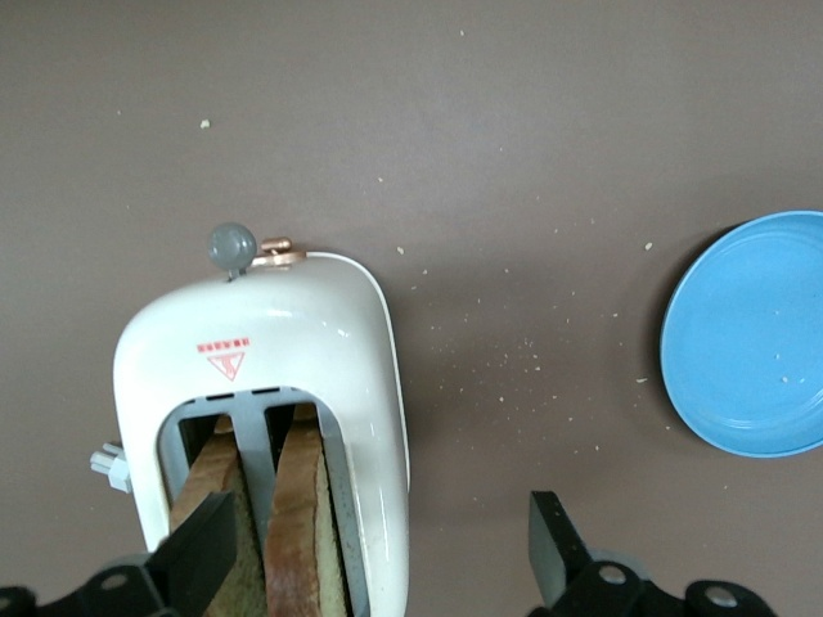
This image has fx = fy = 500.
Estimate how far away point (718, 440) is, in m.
0.405
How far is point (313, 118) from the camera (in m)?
0.364
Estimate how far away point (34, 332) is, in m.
0.381
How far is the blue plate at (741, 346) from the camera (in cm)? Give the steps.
Actual size ≈ 18.6 cm
Edge pixels: (741, 226), (741, 454)
Apparent size = 454 − 226 = 228 px
Depth = focal length × actual size ÷ apparent size = 500 × 18.6 ÷ 228 = 40.8 cm
